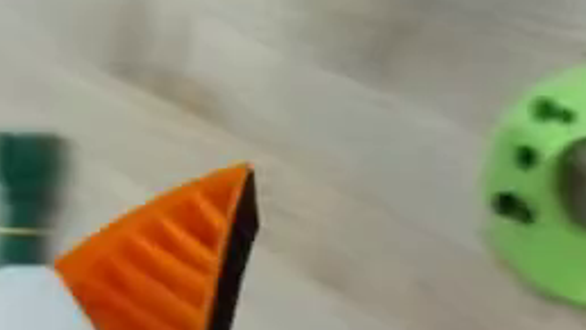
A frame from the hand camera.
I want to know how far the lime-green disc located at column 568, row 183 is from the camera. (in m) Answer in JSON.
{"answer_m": 0.308}
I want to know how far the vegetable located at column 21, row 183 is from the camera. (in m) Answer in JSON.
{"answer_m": 0.465}
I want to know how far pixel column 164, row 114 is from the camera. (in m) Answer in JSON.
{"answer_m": 0.429}
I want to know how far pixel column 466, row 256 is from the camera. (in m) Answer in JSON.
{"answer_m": 0.338}
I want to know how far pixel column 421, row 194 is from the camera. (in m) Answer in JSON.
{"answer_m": 0.349}
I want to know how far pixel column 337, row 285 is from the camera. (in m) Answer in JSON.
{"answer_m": 0.374}
